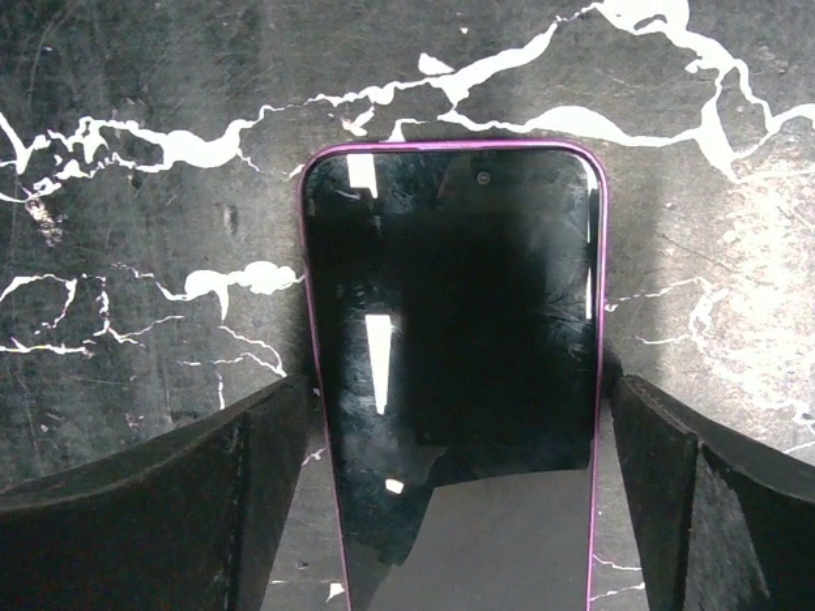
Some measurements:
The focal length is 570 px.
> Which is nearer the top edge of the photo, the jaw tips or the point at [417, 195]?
The point at [417, 195] is closer to the top edge than the jaw tips.
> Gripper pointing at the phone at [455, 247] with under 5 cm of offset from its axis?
yes
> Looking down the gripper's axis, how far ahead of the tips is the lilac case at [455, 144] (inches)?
The lilac case at [455, 144] is 1.2 in ahead.
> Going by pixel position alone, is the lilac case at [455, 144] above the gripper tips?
Yes.
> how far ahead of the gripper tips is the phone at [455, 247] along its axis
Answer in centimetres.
The phone at [455, 247] is 1.8 cm ahead.
